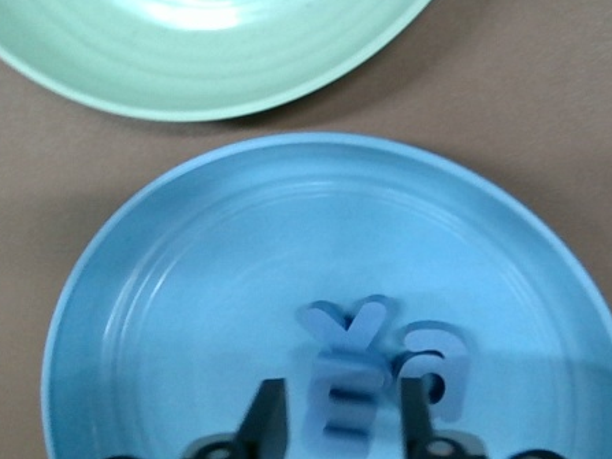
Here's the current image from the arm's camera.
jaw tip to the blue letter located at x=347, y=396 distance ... 2.5 centimeters
